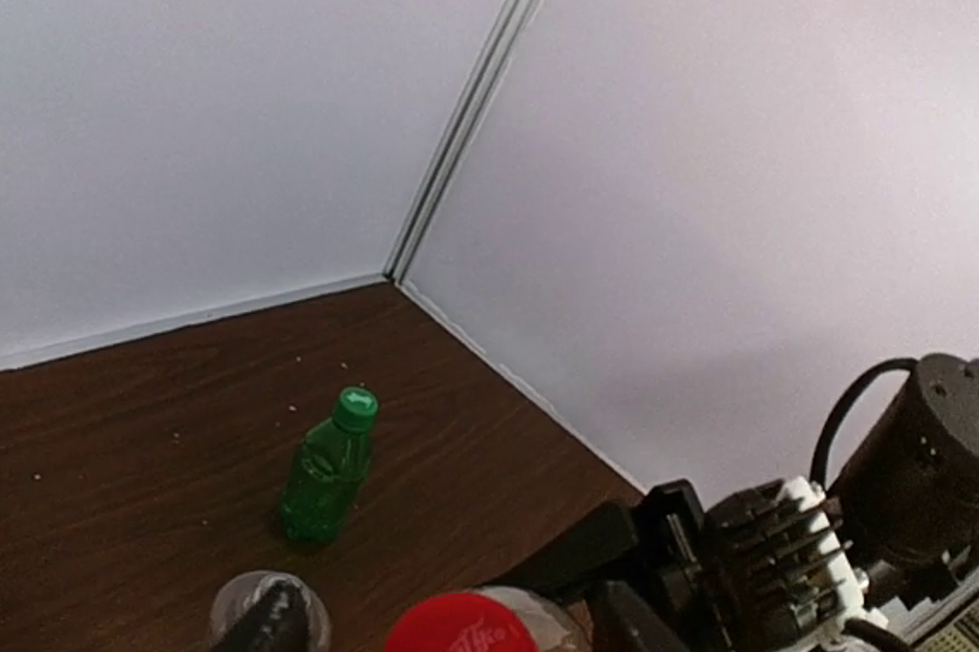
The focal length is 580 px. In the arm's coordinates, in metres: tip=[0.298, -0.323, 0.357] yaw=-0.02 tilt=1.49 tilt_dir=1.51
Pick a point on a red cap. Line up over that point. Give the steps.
Red cap: at (457, 651)
Spot straight below the gripper: (438, 624)
Error right in the picture ~ 0.003 m
Error up in the picture ~ -0.005 m
Picture right, in the arm's axes = (cos(yaw), sin(yaw)) = (cos(-0.02), sin(-0.02)) = (1.000, -0.020)
Picture up, in the arm's axes = (-sin(yaw), cos(yaw)) = (0.020, 1.000)
Move = error right * picture right + error up * picture up = 0.003 * (1.000, -0.020) + (-0.005) * (0.020, 1.000) = (0.003, -0.005) m
Goal = tip + move = (0.298, -0.323) + (0.003, -0.005) = (0.301, -0.328) m
Distance to move = sqrt(0.003**2 + (-0.005)**2) = 0.006 m
Lined up before the move (within 0.02 m)? 0.006 < 0.02, so yes
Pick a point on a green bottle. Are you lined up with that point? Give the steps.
Green bottle: at (332, 462)
Spot straight below the gripper: (438, 624)
Error right in the picture ~ 0.004 m
Error up in the picture ~ 0.258 m
Picture right, in the arm's axes = (cos(yaw), sin(yaw)) = (cos(-0.02), sin(-0.02)) = (1.000, -0.020)
Picture up, in the arm's axes = (-sin(yaw), cos(yaw)) = (0.020, 1.000)
Move = error right * picture right + error up * picture up = 0.004 * (1.000, -0.020) + 0.258 * (0.020, 1.000) = (0.009, 0.258) m
Goal = tip + move = (0.298, -0.323) + (0.009, 0.258) = (0.307, -0.065) m
Distance to move = sqrt(0.009**2 + 0.258**2) = 0.258 m
Lined up (within 0.02 m)? 0.258 >= 0.02, so no
